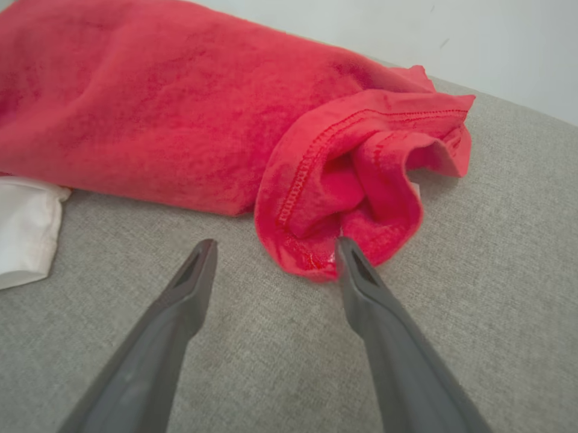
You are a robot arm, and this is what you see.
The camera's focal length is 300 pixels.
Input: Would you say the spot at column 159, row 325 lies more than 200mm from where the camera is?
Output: no
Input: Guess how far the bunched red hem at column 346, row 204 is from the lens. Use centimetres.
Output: 13.1
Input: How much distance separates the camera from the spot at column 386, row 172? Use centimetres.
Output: 11.9
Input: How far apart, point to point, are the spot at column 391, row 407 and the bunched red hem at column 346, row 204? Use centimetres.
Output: 8.5
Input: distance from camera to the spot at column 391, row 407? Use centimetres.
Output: 6.0
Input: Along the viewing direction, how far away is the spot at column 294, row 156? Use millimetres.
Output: 123
